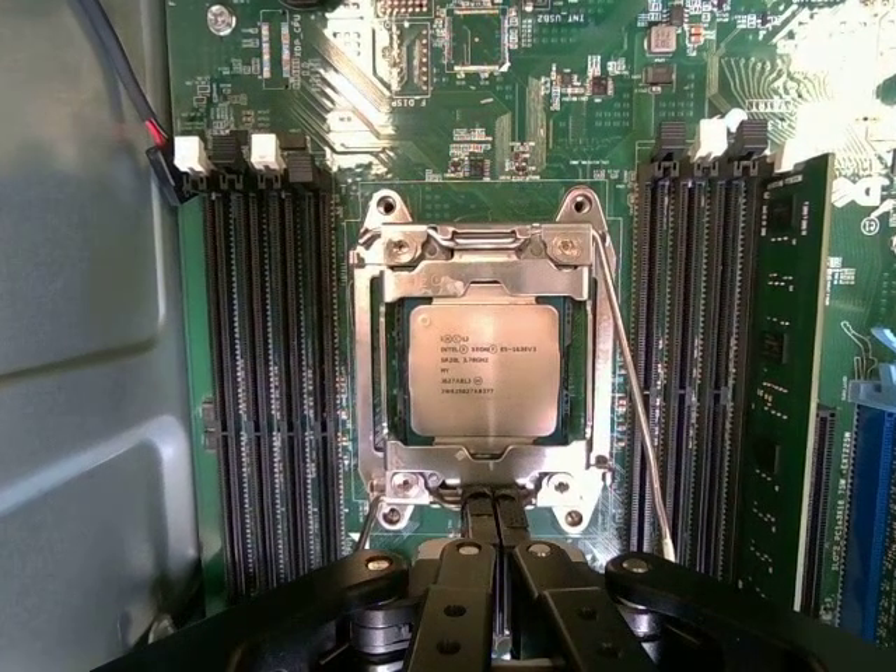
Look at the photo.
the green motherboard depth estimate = 15.6 cm
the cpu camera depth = 15.7 cm
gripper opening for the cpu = 4.3 cm
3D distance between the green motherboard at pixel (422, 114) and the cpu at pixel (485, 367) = 7.4 cm
